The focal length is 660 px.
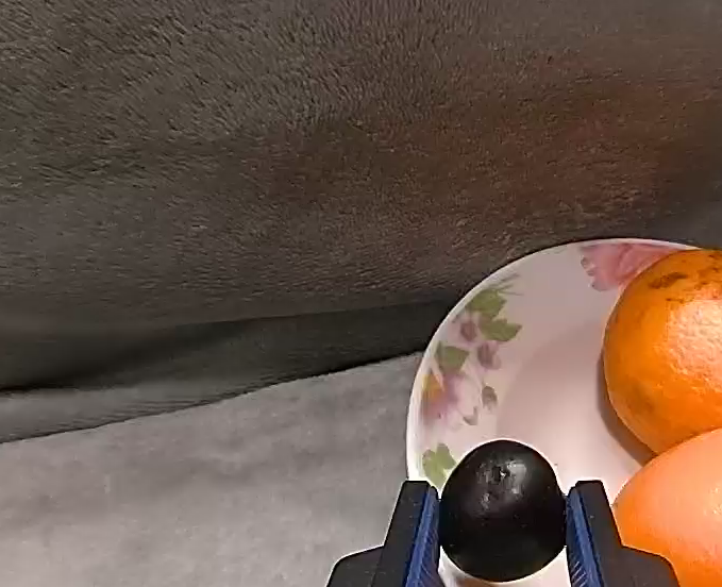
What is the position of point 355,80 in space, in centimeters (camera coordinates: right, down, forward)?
(-0.3, -4.7, 14.1)

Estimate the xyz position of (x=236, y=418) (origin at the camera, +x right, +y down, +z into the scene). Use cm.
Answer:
(-4.0, 3.8, 20.0)

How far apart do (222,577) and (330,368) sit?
0.081 metres

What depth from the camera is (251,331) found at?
0.672ft

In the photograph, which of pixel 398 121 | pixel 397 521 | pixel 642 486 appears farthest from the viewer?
pixel 398 121

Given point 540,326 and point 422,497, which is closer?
point 422,497

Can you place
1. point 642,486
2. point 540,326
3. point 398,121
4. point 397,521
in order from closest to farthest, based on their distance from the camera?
point 397,521, point 642,486, point 398,121, point 540,326

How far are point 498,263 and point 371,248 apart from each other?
1.85 inches

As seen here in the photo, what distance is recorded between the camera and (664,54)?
0.520 feet

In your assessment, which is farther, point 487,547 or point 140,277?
point 140,277

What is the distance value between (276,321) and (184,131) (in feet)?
0.261

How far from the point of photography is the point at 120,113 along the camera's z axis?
0.131m

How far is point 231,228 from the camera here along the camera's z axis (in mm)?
162

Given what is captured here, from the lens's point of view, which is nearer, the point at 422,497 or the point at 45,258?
the point at 422,497

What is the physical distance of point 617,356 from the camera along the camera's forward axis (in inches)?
6.93

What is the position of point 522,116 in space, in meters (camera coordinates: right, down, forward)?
(0.041, -0.046, 0.162)

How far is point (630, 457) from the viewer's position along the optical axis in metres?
0.185

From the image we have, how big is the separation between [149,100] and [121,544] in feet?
0.387

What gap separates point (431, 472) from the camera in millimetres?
156

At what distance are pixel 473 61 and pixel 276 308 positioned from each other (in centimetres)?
9.1

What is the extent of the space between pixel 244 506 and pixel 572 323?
120mm

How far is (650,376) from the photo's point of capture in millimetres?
162

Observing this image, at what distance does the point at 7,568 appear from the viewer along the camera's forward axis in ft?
0.523
